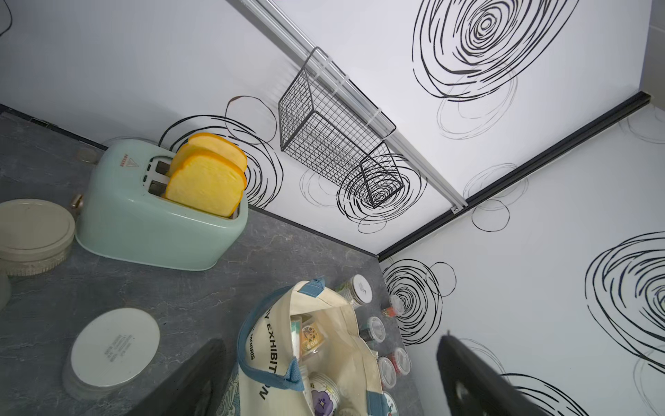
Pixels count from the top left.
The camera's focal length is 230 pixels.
Input: Would lifting the toaster straight up in the picture leave it on the right side of the image?
[A] yes
[B] no
Output: B
Input: Suppose you stand behind the camera facing the same way. Which shoulder, right or left, is the toaster closer to?
[A] left
[B] right
Output: A
